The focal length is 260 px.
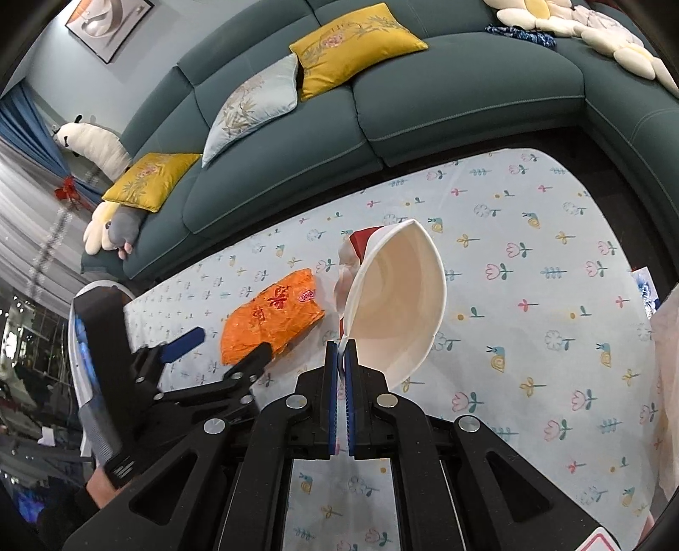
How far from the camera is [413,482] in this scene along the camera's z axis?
0.153 ft

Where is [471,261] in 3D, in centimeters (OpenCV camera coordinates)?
(11.3, -2.1, 20.9)

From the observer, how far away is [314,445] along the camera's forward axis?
0.07 meters

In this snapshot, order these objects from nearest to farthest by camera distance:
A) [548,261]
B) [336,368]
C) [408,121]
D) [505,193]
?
[336,368]
[548,261]
[505,193]
[408,121]

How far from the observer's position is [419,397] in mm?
182

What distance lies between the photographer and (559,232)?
0.17 m

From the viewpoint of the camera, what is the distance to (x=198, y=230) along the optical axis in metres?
0.84

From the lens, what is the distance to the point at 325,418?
76 millimetres

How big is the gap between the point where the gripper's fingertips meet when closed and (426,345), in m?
0.05

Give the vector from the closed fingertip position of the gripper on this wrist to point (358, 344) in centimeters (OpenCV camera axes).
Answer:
(0.9, 0.0, 2.8)

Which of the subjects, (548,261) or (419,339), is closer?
(419,339)

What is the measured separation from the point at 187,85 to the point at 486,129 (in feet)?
4.52

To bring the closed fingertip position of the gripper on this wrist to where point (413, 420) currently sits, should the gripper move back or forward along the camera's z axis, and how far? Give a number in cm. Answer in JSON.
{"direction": "back", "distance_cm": 6.1}

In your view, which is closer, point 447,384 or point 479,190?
point 447,384

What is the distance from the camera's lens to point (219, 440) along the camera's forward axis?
0.195 ft

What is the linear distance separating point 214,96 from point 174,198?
546mm

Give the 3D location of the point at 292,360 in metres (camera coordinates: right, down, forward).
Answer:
(-0.048, 0.075, 0.252)

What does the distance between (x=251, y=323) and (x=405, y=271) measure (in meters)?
0.17

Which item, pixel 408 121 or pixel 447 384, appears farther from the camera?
pixel 408 121

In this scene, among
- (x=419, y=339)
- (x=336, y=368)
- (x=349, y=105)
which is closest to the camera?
(x=336, y=368)

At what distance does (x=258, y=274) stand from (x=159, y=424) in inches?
9.82

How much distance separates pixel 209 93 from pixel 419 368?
1415 mm

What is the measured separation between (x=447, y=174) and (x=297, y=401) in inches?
10.98

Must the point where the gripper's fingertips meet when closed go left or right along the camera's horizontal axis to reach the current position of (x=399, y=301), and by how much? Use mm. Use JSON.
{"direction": "right", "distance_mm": 34}

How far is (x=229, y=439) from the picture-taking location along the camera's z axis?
0.212 feet

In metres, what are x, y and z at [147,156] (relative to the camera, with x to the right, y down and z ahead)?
(-1.042, -0.697, 1.005)

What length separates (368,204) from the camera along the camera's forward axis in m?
0.29
